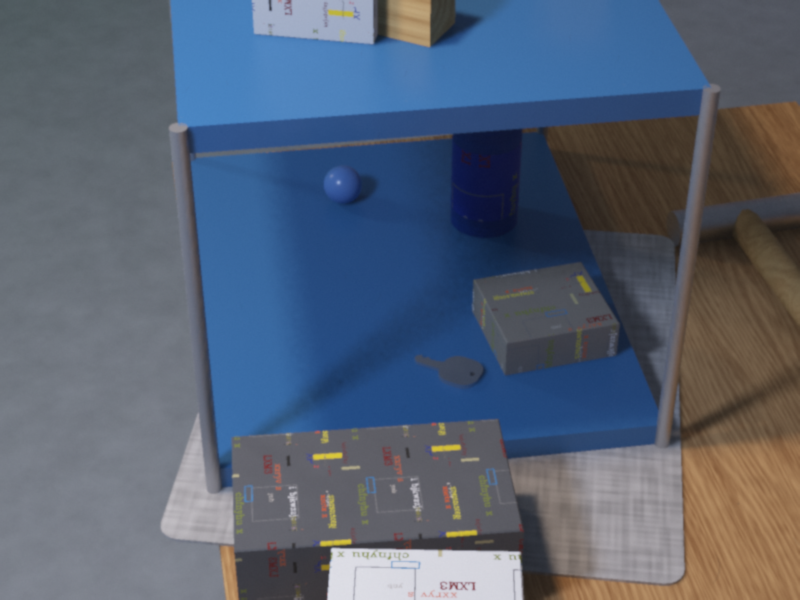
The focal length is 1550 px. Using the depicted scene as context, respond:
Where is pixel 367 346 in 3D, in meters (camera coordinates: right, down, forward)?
(-0.022, 0.032, 1.059)

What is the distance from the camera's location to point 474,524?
0.861 meters

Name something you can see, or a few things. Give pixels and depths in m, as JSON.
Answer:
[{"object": "key", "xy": [454, 370], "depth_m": 1.034}]

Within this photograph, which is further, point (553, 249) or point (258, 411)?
point (553, 249)

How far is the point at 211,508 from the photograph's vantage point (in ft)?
3.149

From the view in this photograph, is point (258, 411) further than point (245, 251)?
No

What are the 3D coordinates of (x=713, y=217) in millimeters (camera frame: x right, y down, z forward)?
(237, -62, 1174)

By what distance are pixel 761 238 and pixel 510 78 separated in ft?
1.210

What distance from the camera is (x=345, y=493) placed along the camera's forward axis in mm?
880

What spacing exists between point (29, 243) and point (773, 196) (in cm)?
170.5

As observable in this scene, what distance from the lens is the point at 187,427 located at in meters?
2.267

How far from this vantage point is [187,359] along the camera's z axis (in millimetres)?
2390

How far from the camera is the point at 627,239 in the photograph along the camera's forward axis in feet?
3.899

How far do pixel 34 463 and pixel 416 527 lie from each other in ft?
4.763

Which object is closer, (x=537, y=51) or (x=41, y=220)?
(x=537, y=51)

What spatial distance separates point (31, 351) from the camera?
2.405 m

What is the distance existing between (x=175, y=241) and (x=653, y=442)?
1733 millimetres

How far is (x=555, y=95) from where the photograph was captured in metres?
0.840
